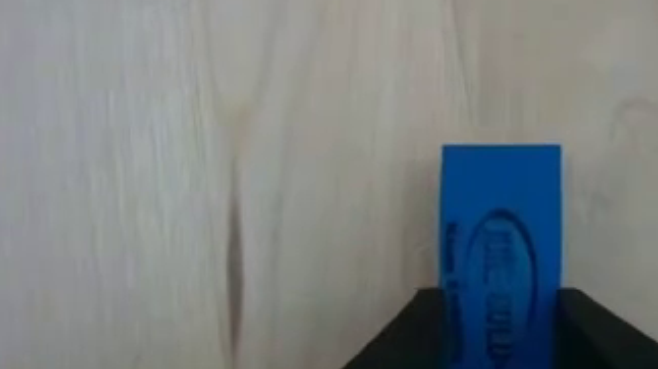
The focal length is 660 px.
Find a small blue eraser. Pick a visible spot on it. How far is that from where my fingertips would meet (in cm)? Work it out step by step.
Where the fingertips would meet: pixel (480, 321), depth ≈ 11.0 cm
Small blue eraser: pixel (502, 180), depth ≈ 9.8 cm
Forward = object depth - fingertip depth = 9.8 - 11.0 = -1.2 cm
Right of the fingertips ≈ 0.2 cm
Down from the fingertips ≈ -2.3 cm
Total distance = √(forward² + right² + down²) = √((-1.2)² + 0.2² + (-2.3)²) = 2.6 cm
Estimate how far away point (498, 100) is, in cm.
10.5
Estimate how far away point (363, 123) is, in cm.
10.4
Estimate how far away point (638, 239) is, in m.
0.10
